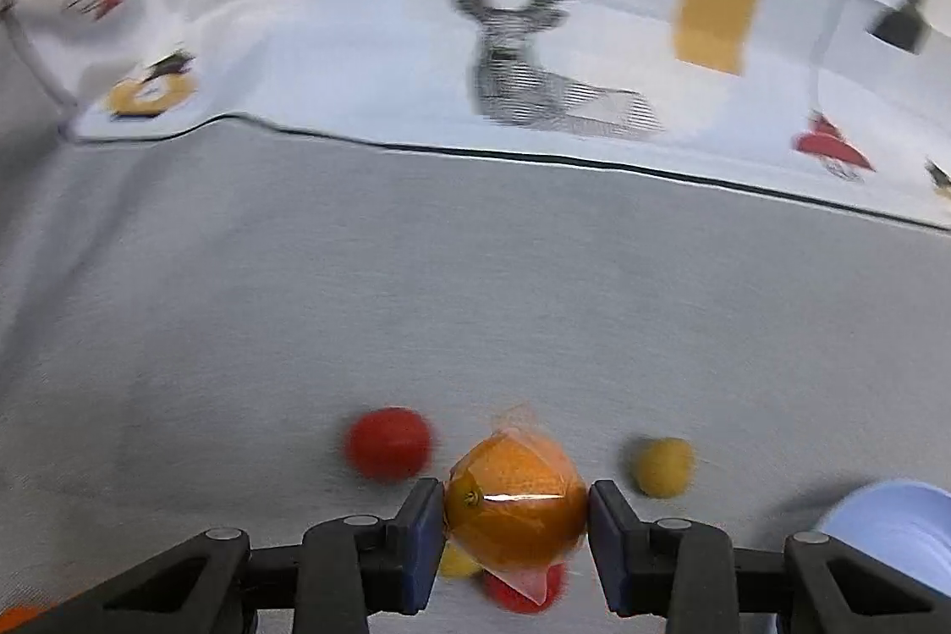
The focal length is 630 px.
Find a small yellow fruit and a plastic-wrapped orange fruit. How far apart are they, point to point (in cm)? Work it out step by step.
Small yellow fruit: at (666, 465), depth ≈ 26.5 cm
Plastic-wrapped orange fruit: at (516, 500), depth ≈ 13.6 cm
Offset across the image ≈ 6.6 cm
Depth offset = 26.5 − 13.6 = 12.9 cm
Straight-line distance = √(offset across the image² + depth offset²) = √(6.6² + 12.9²) = 14.5 cm
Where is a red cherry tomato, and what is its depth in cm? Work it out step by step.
Pixel: (389, 443)
Edge pixels: (345, 444), (431, 444)
Apparent span = 431 − 345 = 86 px
Real span ≈ 3.3 cm
Distance from the camera = focal length × real span / apparent span = 630 × 3.3 / 86 = 24.2 cm
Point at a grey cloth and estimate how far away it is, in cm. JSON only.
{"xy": [116, 351], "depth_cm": 23.9}
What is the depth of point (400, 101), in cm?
35.2
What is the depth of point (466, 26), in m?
0.39
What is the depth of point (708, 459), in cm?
29.1
